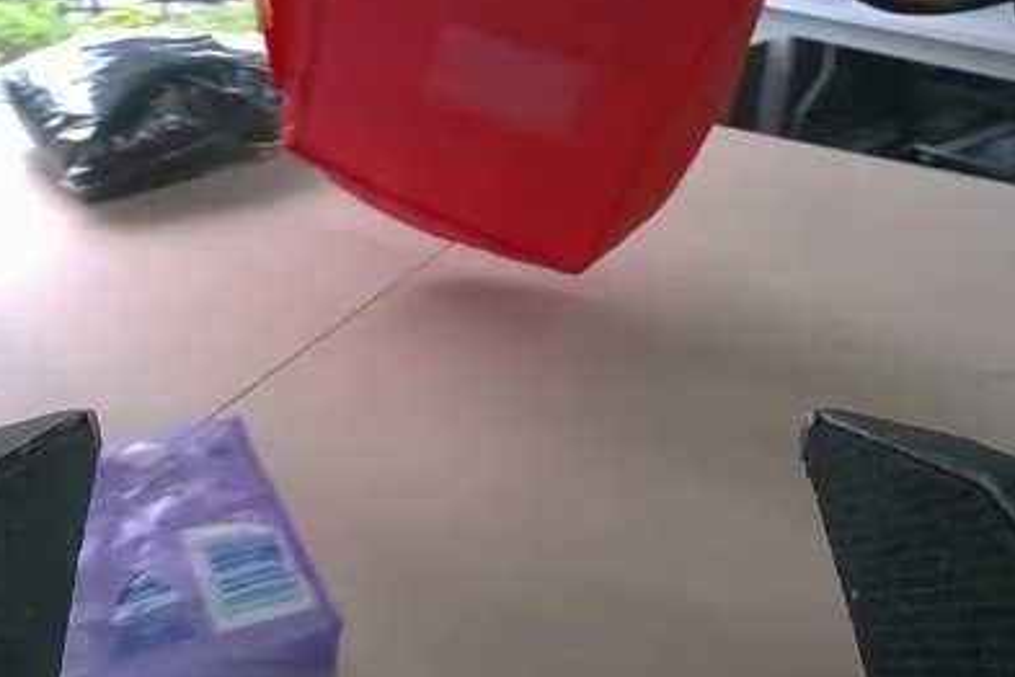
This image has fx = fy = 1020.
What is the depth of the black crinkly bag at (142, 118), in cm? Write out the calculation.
Real span ≈ 9.6 cm
Opposite edges: (114, 32), (164, 181)
Span in the image = √((164 - 114)² + (181 - 32)²) = 157 px
Distance = focal length · real span / span in the image = 1020 · 9.6 / 157 = 62.4 cm
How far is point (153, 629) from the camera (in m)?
0.225
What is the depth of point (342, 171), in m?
0.430
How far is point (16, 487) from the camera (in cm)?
8.1
